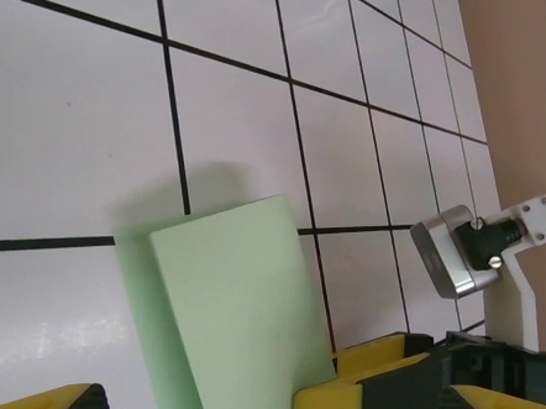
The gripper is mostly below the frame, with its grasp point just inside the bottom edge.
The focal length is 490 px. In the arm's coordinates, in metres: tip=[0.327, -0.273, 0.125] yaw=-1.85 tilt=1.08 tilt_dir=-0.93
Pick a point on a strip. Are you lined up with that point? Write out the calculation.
Strip: pixel (231, 339)
Where the gripper would land if lowered vertically: (22, 397)
Gap right in the image: about 0.078 m
Gap up in the image: about 0.023 m
Image right, in the arm's axes = (cos(yaw), sin(yaw)) = (cos(-1.85), sin(-1.85)) = (-0.276, -0.961)
Image up, in the arm's axes = (-sin(yaw), cos(yaw)) = (0.961, -0.276)
Move = gap right * image right + gap up * image up = 0.078 * (-0.276, -0.961) + 0.023 * (0.961, -0.276) = (0.001, -0.081) m
Target = tip + move = (0.327, -0.273) + (0.001, -0.081) = (0.328, -0.354) m
Length of the move = sqrt(0.001^2 + (-0.081)^2) = 0.081 m
Lined up (within 0.02 m)? 0.081 >= 0.02, so no
